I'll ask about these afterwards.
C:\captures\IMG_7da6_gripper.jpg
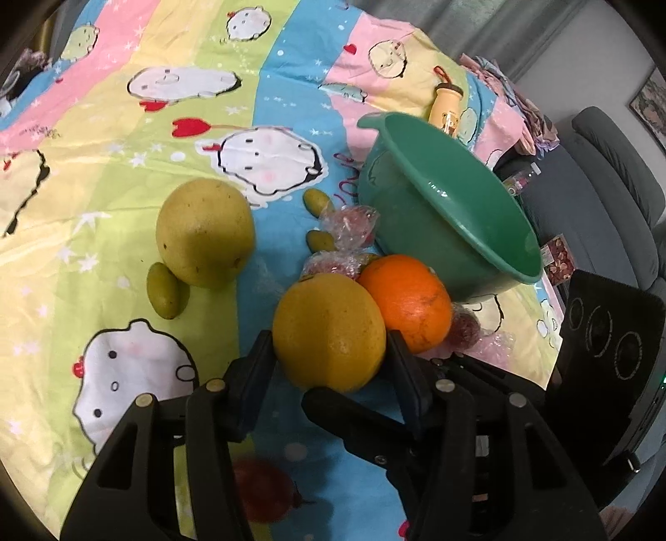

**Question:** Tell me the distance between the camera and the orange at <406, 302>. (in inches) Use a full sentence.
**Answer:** The distance between the lens and the orange at <406, 302> is 5.0 inches.

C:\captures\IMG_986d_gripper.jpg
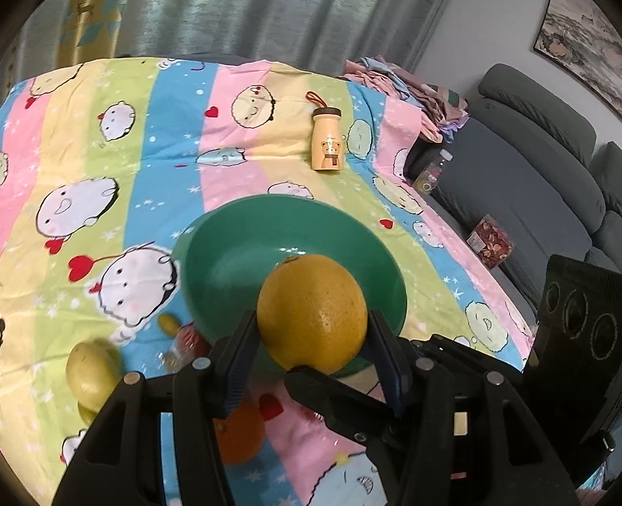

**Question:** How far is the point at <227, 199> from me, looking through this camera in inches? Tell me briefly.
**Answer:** The point at <227, 199> is at a depth of 14.1 inches.

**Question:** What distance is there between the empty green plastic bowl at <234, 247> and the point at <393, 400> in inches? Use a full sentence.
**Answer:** The actual distance between the empty green plastic bowl at <234, 247> and the point at <393, 400> is close to 9.4 inches.

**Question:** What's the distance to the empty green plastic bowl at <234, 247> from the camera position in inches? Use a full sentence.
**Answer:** In camera coordinates, the empty green plastic bowl at <234, 247> has a depth of 10.7 inches.

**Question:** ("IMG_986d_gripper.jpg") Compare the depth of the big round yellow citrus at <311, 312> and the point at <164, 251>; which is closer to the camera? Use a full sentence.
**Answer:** Comparing the big round yellow citrus at <311, 312> with the point at <164, 251>, the nearer to the camera is the big round yellow citrus at <311, 312>.

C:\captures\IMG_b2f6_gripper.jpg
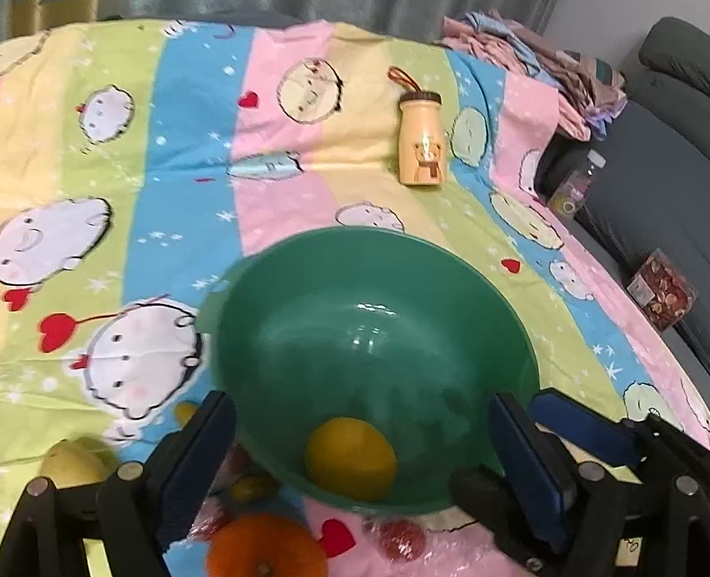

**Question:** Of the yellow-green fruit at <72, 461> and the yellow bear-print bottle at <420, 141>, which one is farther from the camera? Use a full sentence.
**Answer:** Checking the yellow bear-print bottle at <420, 141> against the yellow-green fruit at <72, 461>, the farther from the camera turns out to be the yellow bear-print bottle.

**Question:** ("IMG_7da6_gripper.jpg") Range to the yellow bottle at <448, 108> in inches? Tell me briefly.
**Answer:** The depth of the yellow bottle at <448, 108> is 16.6 inches.

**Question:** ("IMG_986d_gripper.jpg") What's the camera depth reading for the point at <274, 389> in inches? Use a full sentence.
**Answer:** Measured from the camera, the point at <274, 389> is 8.0 inches away.

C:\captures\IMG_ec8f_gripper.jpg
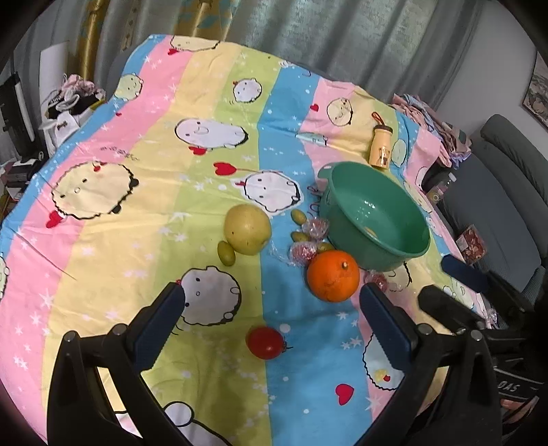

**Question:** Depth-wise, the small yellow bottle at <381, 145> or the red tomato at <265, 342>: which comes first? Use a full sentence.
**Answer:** In the comparison between the small yellow bottle at <381, 145> and the red tomato at <265, 342>, the closer to the camera is the red tomato.

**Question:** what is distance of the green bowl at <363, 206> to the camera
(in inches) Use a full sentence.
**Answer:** From the look of it, the green bowl at <363, 206> is 15.6 inches from the camera.

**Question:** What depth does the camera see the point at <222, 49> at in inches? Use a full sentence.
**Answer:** The distance between the lens and the point at <222, 49> is 16.4 inches.

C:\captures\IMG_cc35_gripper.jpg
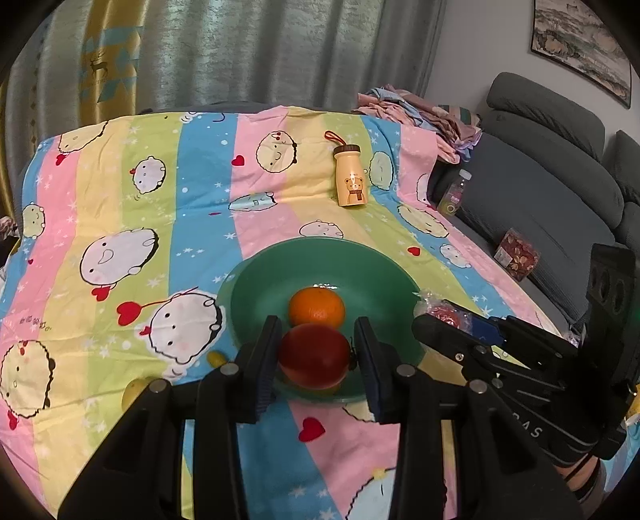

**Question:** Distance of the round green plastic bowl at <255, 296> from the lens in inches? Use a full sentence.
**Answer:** The photo places the round green plastic bowl at <255, 296> at a depth of 10.9 inches.

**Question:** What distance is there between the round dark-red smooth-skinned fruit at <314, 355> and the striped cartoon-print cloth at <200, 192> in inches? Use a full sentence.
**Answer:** The Euclidean distance from the round dark-red smooth-skinned fruit at <314, 355> to the striped cartoon-print cloth at <200, 192> measures 18.5 inches.

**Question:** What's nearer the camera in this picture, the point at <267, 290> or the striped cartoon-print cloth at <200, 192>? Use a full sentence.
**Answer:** Out of the point at <267, 290> and the striped cartoon-print cloth at <200, 192>, closest to the camera is the point at <267, 290>.

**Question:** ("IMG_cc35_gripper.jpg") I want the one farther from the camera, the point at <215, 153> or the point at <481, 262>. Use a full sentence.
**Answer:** Given the point at <215, 153> and the point at <481, 262>, the farther one from the lens is the point at <481, 262>.

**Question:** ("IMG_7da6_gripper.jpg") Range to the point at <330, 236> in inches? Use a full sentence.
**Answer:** From where the picture was taken, the point at <330, 236> is about 6.9 inches away.

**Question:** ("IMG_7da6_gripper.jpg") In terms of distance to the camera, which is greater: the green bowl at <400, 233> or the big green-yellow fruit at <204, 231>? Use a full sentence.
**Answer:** Of the pair the green bowl at <400, 233> and the big green-yellow fruit at <204, 231>, the one farther out is the green bowl.

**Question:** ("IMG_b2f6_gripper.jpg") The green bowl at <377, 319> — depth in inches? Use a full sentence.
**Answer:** The range from the camera to the green bowl at <377, 319> is 12.2 inches.

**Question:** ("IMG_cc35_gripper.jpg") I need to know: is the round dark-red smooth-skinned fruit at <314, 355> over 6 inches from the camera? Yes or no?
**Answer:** no

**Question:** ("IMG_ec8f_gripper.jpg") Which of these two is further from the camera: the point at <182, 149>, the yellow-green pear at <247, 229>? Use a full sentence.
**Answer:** Of the point at <182, 149> and the yellow-green pear at <247, 229>, the more remote from the camera is the point at <182, 149>.

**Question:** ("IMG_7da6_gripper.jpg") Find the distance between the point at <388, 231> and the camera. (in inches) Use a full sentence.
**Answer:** Looking through the camera, the point at <388, 231> is about 7.0 inches away.

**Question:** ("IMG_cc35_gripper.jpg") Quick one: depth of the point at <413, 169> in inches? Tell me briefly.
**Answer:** The scene depth at the point at <413, 169> is 26.2 inches.

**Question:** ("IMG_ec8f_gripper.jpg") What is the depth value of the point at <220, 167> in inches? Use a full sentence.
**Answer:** The point at <220, 167> appears at a camera distance of 13.7 inches.

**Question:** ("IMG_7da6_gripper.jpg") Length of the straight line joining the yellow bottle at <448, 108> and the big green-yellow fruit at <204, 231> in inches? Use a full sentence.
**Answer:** The vector from the yellow bottle at <448, 108> to the big green-yellow fruit at <204, 231> has a length of 21.5 inches.

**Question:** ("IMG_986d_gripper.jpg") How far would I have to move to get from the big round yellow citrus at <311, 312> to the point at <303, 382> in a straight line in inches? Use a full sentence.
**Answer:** Going straight from the big round yellow citrus at <311, 312> to the point at <303, 382> covers 1.1 inches.

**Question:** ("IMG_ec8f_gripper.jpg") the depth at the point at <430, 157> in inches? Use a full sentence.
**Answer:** From where the picture was taken, the point at <430, 157> is about 25.2 inches away.

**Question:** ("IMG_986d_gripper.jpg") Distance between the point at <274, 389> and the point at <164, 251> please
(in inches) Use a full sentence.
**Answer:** The actual distance between the point at <274, 389> and the point at <164, 251> is close to 8.0 inches.

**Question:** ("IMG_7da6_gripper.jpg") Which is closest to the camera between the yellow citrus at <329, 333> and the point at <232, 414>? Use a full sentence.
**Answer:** Of the yellow citrus at <329, 333> and the point at <232, 414>, nearest the camera position is the point at <232, 414>.

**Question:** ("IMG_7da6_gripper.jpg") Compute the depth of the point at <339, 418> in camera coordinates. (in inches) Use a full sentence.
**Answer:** The point at <339, 418> appears at a camera distance of 3.3 inches.

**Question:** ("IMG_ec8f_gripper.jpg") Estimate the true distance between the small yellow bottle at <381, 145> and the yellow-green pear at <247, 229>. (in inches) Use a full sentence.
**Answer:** The actual distance between the small yellow bottle at <381, 145> and the yellow-green pear at <247, 229> is close to 21.5 inches.

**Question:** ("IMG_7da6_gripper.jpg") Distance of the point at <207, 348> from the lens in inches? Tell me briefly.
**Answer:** The depth of the point at <207, 348> is 4.6 inches.

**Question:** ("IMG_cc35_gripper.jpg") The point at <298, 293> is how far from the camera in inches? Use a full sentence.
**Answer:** In camera coordinates, the point at <298, 293> has a depth of 10.8 inches.

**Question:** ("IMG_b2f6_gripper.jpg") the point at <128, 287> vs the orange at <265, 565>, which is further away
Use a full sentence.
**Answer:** Of the point at <128, 287> and the orange at <265, 565>, the more remote from the camera is the point at <128, 287>.

